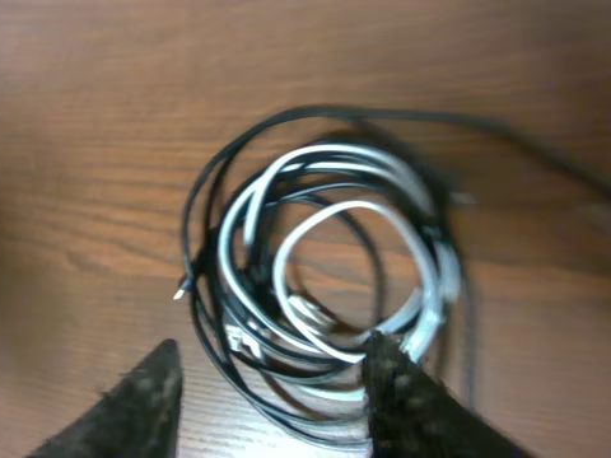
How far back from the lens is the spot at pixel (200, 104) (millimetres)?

Close to 272 mm.

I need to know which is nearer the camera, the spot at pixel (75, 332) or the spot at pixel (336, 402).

Looks like the spot at pixel (336, 402).

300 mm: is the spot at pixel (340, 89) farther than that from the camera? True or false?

False

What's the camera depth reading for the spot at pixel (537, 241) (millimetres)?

Estimated at 218 mm.

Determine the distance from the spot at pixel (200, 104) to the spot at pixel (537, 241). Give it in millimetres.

Roughly 213 mm in a straight line.

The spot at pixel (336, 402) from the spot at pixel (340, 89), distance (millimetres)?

Just about 180 mm.

